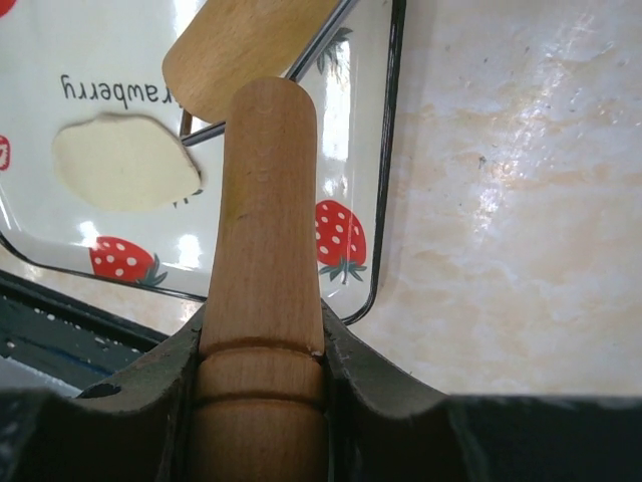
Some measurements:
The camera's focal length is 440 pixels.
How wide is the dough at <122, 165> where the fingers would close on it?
Around 2.9 inches across.
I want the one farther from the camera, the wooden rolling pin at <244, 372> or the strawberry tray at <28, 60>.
The strawberry tray, I'd say.
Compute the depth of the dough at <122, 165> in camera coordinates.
Close to 12.5 inches.
